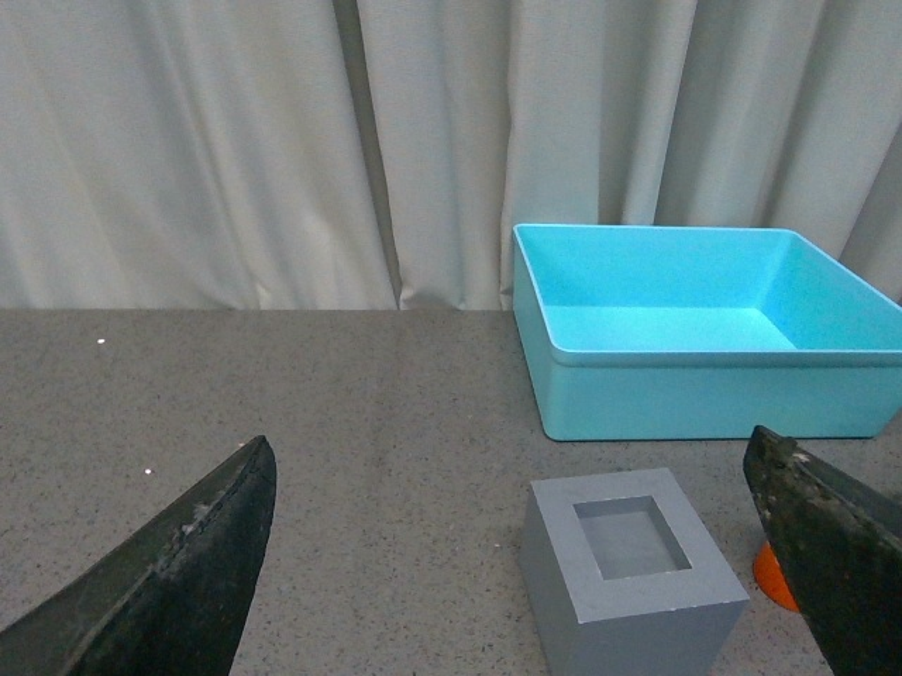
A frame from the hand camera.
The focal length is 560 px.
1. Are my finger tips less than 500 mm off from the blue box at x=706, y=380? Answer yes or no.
Yes.
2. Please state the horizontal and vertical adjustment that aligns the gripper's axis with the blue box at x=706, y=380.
Right 191 mm; down 176 mm.
